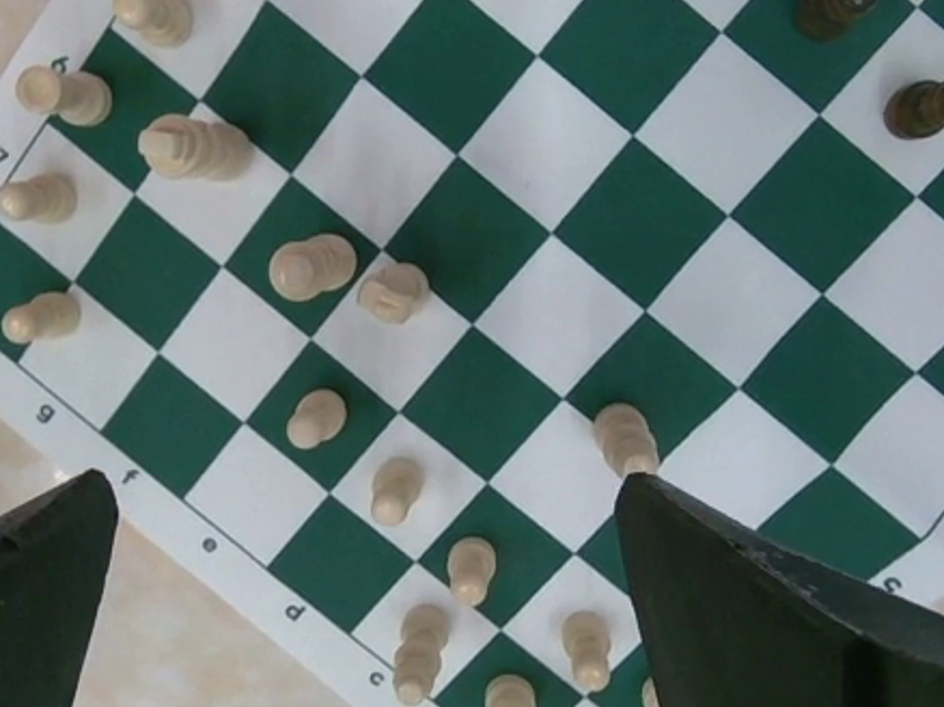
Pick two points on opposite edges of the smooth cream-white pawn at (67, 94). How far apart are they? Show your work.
True span ≈ 3.0 cm
Opposite edges: (17, 79), (110, 108)
Apparent span = √((110 - 17)² + (108 - 79)²) = 97 px
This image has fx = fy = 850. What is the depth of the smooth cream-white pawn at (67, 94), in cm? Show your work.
Distance from the camera = focal length · true span / apparent span = 850 · 3.0 / 97 = 26.3 cm
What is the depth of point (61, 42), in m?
0.267
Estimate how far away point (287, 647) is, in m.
0.299
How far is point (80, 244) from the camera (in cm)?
28.0
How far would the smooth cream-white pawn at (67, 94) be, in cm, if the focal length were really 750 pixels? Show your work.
Distance from the camera = focal length · true span / apparent span = 750 · 3.0 / 97 = 23.2 cm
